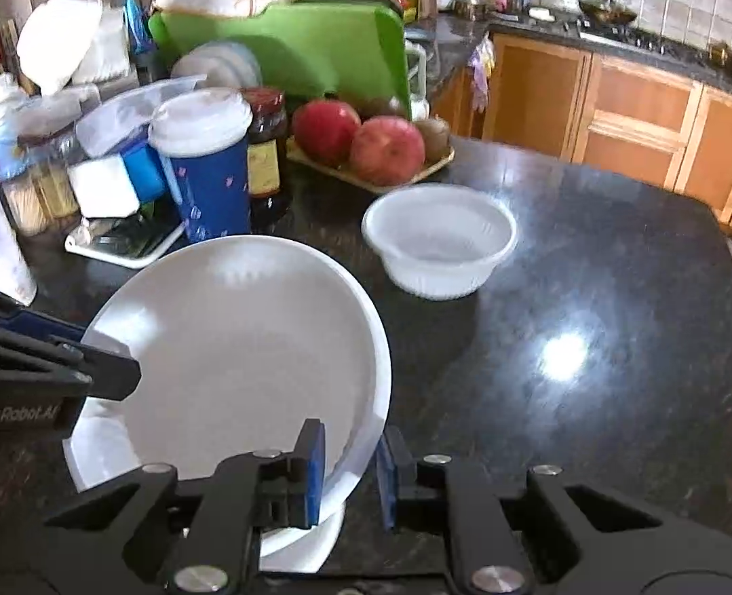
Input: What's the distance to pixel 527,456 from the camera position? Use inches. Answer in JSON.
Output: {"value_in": 12.6}
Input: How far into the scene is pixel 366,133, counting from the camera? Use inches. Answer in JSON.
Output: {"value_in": 20.6}
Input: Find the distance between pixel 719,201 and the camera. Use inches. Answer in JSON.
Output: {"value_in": 89.3}
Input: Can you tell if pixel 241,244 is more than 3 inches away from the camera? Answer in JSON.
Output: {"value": true}
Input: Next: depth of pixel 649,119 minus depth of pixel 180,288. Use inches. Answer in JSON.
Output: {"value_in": 78.1}
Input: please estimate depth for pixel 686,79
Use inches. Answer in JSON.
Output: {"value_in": 77.0}
